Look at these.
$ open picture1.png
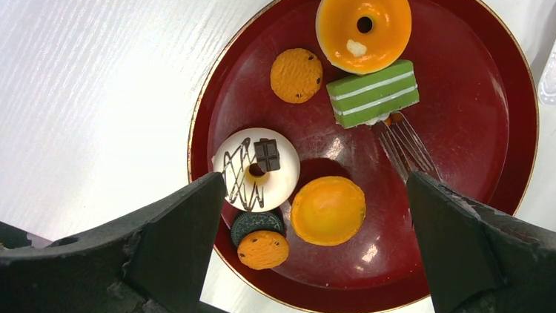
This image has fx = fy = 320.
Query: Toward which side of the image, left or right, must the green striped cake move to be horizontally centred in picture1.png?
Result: left
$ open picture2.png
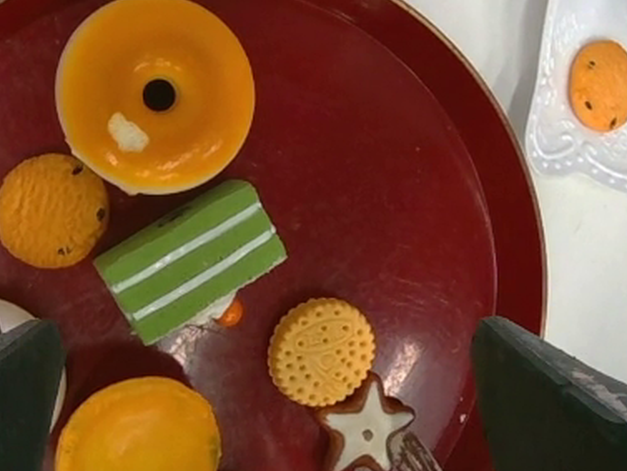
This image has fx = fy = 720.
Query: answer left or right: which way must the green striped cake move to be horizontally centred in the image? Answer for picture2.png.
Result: right
